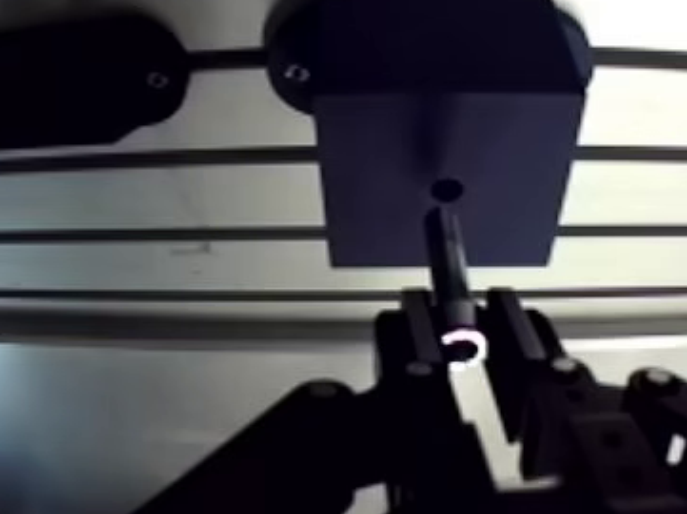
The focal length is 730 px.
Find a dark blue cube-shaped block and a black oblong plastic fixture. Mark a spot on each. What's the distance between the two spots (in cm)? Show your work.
Dark blue cube-shaped block: pixel (451, 52), depth ≈ 20.0 cm
Black oblong plastic fixture: pixel (78, 80), depth ≈ 25.7 cm
Gap in the image plane ≈ 12.8 cm
Depth gap = 25.7 − 20.0 = 5.7 cm
Straight-line distance = √(gap in the image plane² + depth gap²) = √(12.8² + 5.7²) = 14.0 cm
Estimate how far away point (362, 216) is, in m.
0.226
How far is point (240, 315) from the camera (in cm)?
40.0
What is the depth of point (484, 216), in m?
0.224
